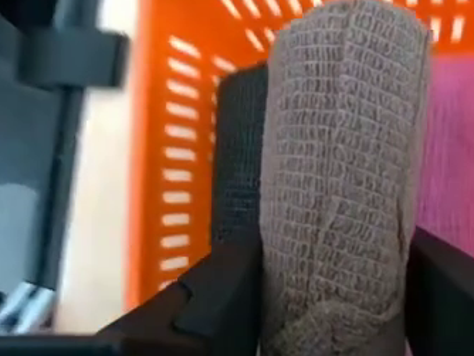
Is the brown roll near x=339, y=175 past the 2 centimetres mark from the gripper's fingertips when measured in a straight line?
Yes.
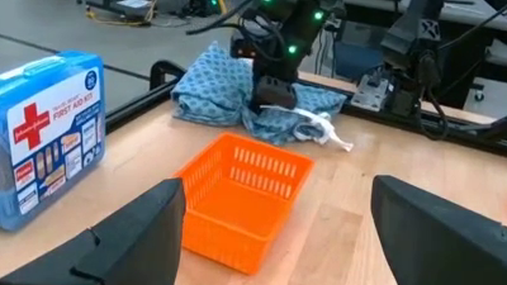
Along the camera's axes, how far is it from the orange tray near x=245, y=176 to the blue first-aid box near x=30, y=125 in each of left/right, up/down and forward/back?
19.0 centimetres to the left, then 6.2 centimetres up, then 12.8 centimetres back.
